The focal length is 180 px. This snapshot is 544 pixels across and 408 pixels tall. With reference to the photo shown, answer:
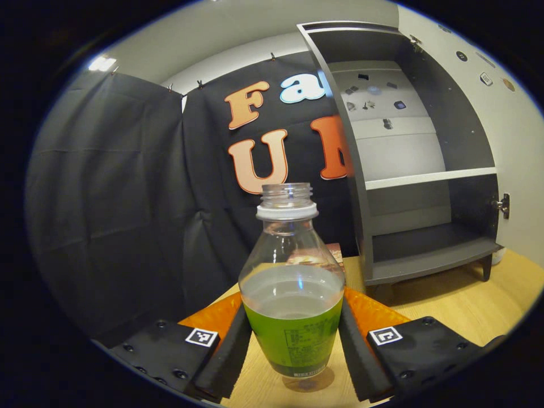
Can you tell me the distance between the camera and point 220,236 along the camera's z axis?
0.918 meters

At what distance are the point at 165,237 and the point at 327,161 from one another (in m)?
0.798

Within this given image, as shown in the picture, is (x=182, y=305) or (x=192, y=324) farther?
(x=182, y=305)

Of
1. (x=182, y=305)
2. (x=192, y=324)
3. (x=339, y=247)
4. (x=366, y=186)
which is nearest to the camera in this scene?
(x=192, y=324)

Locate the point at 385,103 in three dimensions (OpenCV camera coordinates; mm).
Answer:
(389, -417, 458)

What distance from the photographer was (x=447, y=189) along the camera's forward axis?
371 mm

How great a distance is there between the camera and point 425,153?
0.411 meters

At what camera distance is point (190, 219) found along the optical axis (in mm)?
866

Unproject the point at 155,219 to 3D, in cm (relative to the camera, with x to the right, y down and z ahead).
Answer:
(-53.7, 7.7, 70.3)

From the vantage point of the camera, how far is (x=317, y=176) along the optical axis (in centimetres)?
69.7

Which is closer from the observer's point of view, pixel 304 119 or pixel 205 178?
pixel 304 119

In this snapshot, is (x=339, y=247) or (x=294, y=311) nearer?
(x=294, y=311)

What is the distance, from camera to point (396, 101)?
436 mm

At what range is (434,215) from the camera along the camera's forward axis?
40.0 centimetres

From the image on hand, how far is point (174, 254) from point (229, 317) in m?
0.793

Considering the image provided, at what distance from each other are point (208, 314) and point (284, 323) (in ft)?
0.164

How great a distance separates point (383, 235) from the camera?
0.470 meters

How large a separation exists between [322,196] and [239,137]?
52.7 cm

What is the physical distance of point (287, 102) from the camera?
75.6cm

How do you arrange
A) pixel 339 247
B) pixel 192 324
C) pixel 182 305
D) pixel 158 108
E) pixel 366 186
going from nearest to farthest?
pixel 192 324 → pixel 366 186 → pixel 339 247 → pixel 182 305 → pixel 158 108

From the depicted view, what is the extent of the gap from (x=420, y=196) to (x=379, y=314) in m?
0.531

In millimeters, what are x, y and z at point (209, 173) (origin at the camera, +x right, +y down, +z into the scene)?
(-343, -188, 930)

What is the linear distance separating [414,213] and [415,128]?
0.333m
